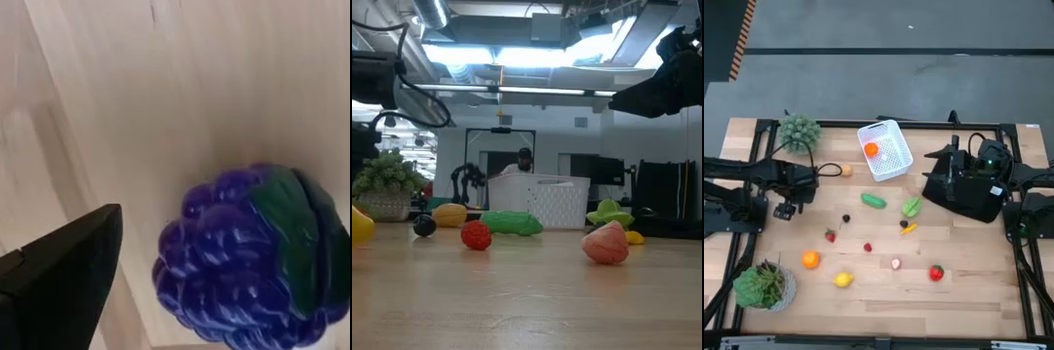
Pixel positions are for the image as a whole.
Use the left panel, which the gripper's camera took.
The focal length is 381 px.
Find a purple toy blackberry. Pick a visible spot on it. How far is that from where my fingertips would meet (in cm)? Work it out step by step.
Where the fingertips would meet: pixel (244, 222), depth: about 11.0 cm
Purple toy blackberry: pixel (254, 258), depth: about 8.2 cm
Ahead = object depth - fingertip depth = 8.2 - 11.0 = -2.8 cm
Right of the fingertips: about 0.0 cm
Down from the fingertips: about 0.3 cm
Total distance = sqrt(ahead^2 + right^2 + down^2) = sqrt((-2.8)^2 + 0.0^2 + 0.3^2) = 2.8 cm
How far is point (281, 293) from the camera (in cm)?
8.0
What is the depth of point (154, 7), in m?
0.105
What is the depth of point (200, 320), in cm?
8.9
